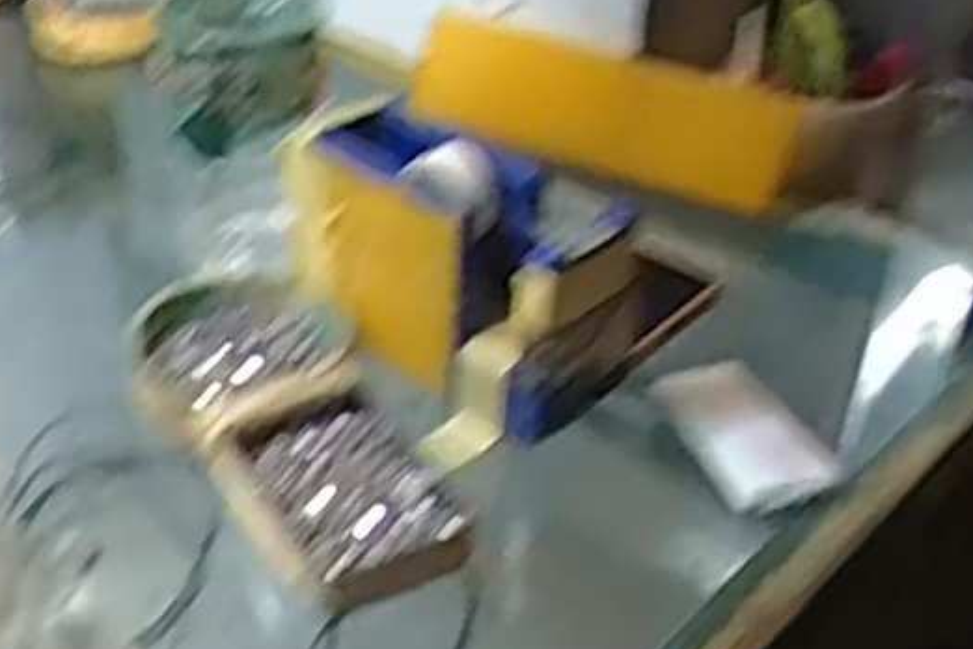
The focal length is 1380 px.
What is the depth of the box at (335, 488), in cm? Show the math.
Edges: (261, 390), (408, 592)
True size ≈ 8.4 cm
Apparent size = √((408 - 261)² + (592 - 390)²) = 250 px
Depth = focal length · true size / apparent size = 1380 · 8.4 / 250 = 46.4 cm
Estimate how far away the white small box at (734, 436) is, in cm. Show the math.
Edges: (698, 365), (798, 505)
True size ≈ 6.1 cm
Apparent size = √((798 - 698)² + (505 - 365)²) = 172 px
Depth = focal length · true size / apparent size = 1380 · 6.1 / 172 = 48.9 cm
